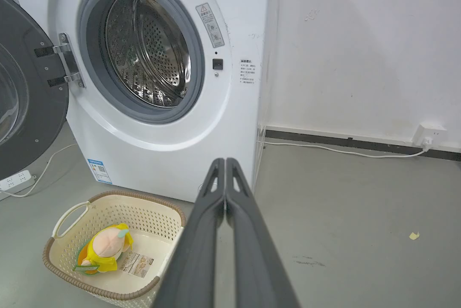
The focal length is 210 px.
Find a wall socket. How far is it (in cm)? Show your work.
Pixel: (430, 131)
Endpoints: (415, 134), (446, 136)
Apparent size = √((446 - 415)² + (136 - 134)²) = 31 px
Actual size ≈ 11.9 cm
Depth = focal length · actual size / apparent size = 210 · 11.9 / 31 = 80.6 cm
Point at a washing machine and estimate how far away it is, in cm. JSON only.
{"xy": [119, 89], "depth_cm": 61.7}
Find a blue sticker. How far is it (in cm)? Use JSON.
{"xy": [96, 165], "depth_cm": 75.5}
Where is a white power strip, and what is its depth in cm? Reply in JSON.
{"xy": [18, 181], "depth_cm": 84.2}
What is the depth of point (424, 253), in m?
0.56
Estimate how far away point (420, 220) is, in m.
0.65
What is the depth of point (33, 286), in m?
0.53
